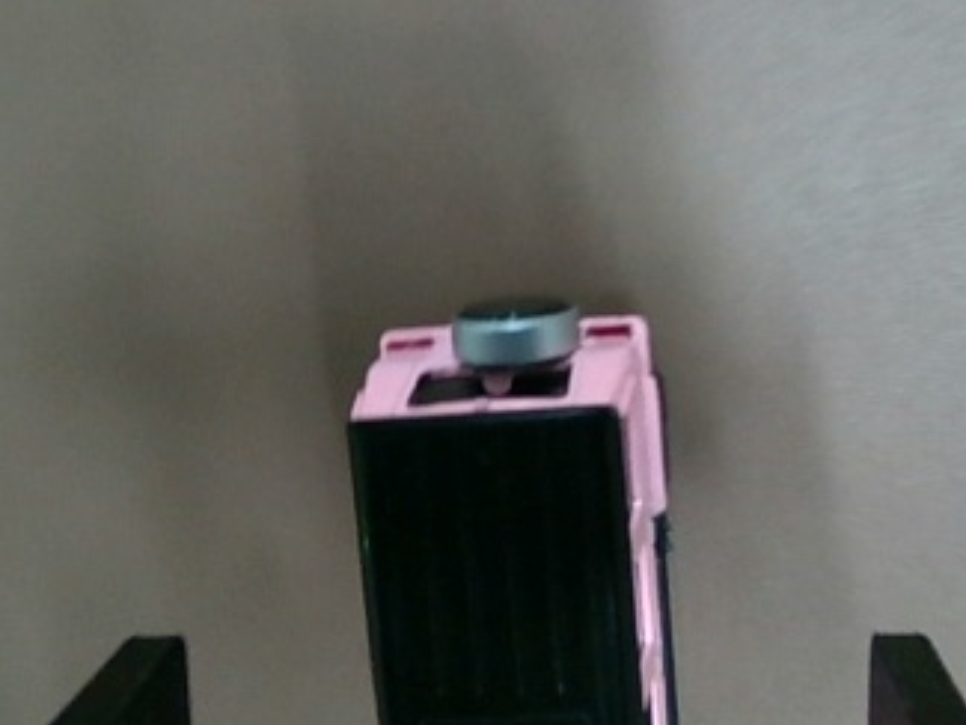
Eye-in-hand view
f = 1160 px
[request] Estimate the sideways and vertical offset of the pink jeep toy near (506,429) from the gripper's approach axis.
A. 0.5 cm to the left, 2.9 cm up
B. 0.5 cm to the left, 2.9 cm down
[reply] A. 0.5 cm to the left, 2.9 cm up
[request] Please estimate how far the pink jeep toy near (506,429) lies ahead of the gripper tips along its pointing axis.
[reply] 1.7 cm.
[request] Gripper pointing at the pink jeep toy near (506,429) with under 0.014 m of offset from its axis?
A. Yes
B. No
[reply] B. No
